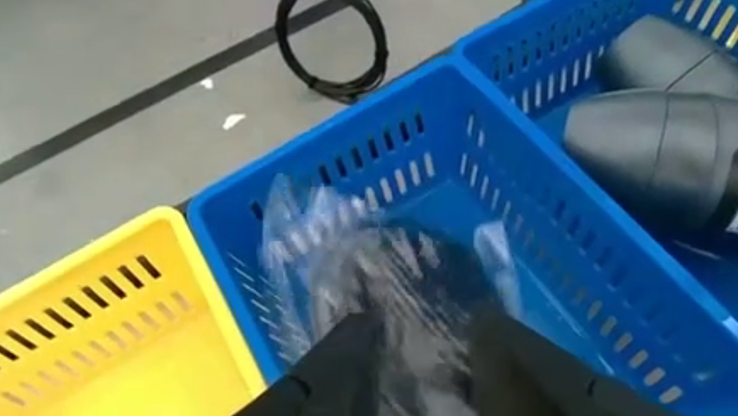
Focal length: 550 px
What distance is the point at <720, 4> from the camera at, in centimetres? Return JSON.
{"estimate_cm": 21.4}

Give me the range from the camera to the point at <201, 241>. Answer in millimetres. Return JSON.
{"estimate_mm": 178}

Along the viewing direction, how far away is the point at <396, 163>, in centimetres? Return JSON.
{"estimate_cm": 21.9}

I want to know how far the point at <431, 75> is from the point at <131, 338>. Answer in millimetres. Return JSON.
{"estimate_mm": 151}

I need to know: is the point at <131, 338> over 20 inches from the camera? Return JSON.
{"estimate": false}

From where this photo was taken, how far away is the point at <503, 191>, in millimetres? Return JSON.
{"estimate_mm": 207}

